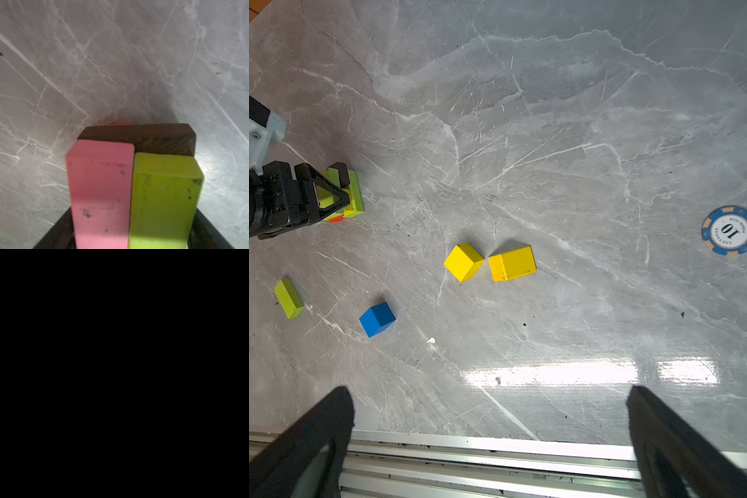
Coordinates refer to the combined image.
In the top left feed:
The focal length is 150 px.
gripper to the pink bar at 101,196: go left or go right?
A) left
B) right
A
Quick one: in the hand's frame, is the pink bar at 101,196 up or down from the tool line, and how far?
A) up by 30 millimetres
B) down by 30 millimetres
A
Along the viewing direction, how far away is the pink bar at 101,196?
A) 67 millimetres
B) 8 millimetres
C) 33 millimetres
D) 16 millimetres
A
